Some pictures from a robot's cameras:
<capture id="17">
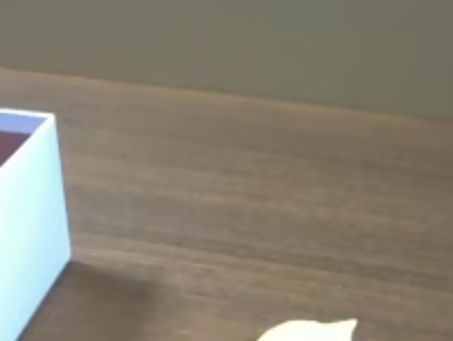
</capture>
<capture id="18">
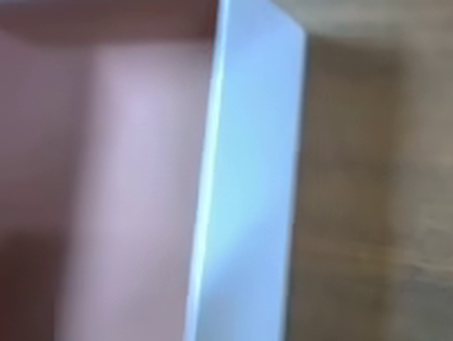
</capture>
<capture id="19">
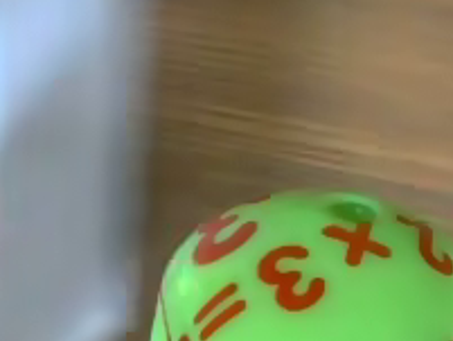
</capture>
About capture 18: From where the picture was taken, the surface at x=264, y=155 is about 35.8 cm away.
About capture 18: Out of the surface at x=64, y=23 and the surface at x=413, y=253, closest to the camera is the surface at x=413, y=253.
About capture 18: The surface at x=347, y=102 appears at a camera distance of 38.7 cm.
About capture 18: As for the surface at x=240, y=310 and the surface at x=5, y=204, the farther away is the surface at x=5, y=204.
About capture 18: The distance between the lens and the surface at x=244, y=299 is 34.2 cm.
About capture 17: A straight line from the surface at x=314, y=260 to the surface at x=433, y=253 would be 7.5 cm long.
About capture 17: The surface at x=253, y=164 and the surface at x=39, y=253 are 19.2 cm apart.
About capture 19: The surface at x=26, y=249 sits 20.3 cm from the camera.
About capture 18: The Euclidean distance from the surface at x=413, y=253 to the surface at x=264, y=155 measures 8.9 cm.
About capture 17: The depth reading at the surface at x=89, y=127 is 59.5 cm.
